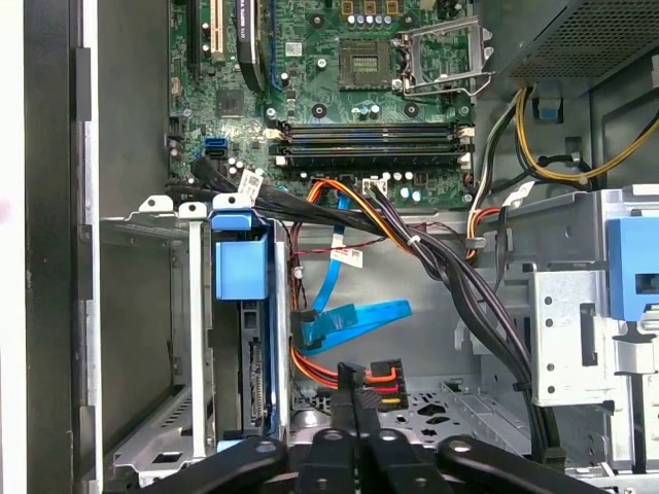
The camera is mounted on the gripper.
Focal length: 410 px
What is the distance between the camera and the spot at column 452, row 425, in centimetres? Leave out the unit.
26.4
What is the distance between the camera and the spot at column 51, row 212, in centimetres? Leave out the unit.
16.5
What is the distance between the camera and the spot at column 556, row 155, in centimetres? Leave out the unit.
34.1
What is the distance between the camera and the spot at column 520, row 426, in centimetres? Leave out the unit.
25.6
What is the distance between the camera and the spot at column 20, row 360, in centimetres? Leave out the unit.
16.3
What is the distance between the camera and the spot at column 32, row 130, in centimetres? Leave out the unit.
16.5
